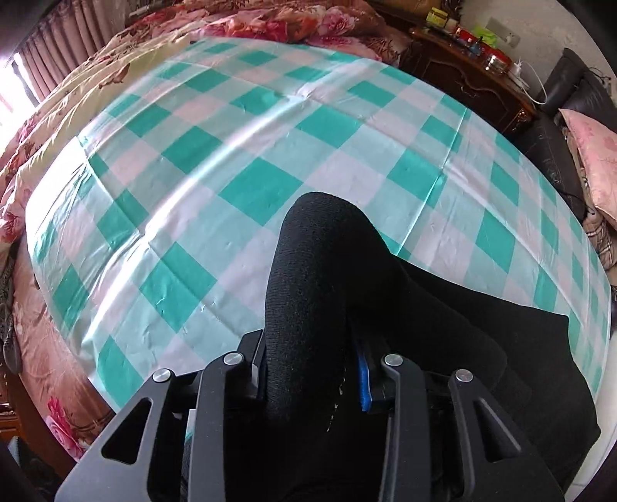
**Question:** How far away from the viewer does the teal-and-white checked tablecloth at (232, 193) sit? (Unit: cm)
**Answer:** About 19.5 cm

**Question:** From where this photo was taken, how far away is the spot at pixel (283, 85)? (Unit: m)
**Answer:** About 0.269 m

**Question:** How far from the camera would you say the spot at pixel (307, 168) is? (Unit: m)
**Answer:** About 0.208 m

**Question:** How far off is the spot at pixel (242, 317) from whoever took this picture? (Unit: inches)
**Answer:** About 6.3 in

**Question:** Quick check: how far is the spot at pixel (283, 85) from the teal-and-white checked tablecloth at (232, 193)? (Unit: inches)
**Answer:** About 7.8 in

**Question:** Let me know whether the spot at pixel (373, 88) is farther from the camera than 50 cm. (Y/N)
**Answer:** N

